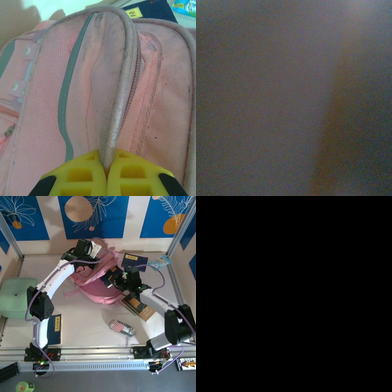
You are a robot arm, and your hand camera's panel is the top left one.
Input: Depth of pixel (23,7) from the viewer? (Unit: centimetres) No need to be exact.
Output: 32 cm
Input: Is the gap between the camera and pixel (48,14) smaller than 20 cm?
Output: no
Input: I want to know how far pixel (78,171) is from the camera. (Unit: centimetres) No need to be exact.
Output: 7 cm
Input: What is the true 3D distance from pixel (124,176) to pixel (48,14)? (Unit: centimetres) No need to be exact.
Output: 39 cm
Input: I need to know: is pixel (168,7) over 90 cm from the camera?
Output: no
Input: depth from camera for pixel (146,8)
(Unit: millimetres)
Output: 418 mm
